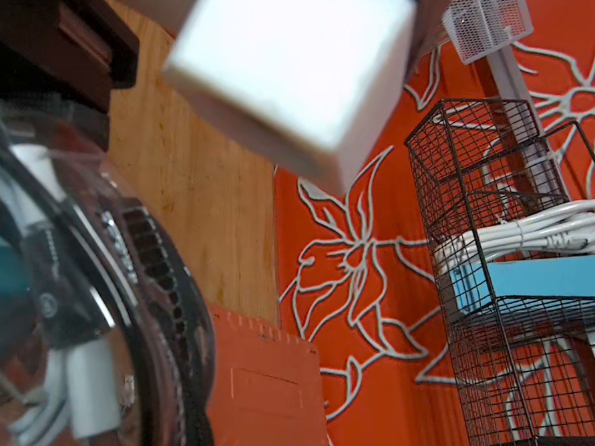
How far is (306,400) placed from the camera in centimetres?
59.6

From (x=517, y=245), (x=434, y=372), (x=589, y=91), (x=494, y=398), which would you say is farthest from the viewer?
(x=589, y=91)

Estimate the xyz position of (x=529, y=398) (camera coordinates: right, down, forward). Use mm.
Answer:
(252, 185, 530)

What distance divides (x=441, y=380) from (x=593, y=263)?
0.211 m

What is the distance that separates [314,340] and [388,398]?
145 mm

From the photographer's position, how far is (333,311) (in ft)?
2.342

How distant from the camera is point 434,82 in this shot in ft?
2.578

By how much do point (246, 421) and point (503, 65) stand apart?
22.39 inches

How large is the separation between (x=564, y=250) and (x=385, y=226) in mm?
264

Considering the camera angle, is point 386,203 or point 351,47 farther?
point 386,203

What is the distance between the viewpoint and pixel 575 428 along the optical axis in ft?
1.622

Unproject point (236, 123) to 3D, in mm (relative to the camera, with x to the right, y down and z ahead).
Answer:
(-10, -14, 70)

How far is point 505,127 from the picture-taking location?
0.664 m

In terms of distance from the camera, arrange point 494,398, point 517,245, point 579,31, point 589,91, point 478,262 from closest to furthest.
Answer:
point 478,262
point 517,245
point 494,398
point 589,91
point 579,31

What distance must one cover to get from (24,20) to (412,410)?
60.3 cm

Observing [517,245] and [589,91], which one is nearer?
[517,245]

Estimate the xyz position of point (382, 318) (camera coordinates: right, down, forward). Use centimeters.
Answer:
(11.8, 13.2, 66.6)

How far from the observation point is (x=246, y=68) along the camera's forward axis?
2.47 inches

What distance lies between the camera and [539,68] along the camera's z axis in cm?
68.9

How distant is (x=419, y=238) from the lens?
689 millimetres

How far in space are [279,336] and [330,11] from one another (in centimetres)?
55.5

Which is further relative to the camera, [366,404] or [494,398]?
[366,404]

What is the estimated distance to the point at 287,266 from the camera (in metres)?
0.799
